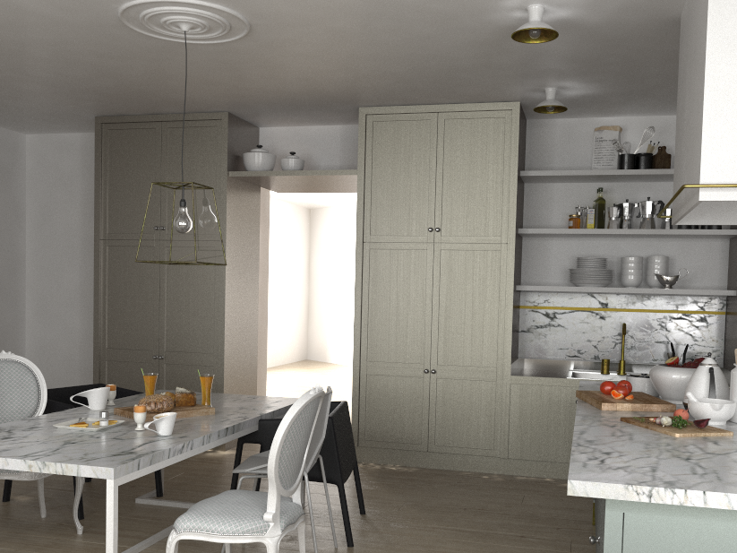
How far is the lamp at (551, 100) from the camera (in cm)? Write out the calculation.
Opposite edges: (533, 109), (567, 109)
Physical span ≈ 19.7 cm
Span in pixels = 567 − 533 = 34 px
Focal length ≈ 790 px
Depth = focal length × physical span / span in pixels = 790 × 19.7 / 34 = 457.7 cm
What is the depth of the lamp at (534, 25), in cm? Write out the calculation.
Opposite edges: (511, 34), (558, 34)
Physical span ≈ 19.8 cm
Span in pixels = 558 − 511 = 47 px
Depth = focal length × physical span / span in pixels = 790 × 19.8 / 47 = 332.8 cm
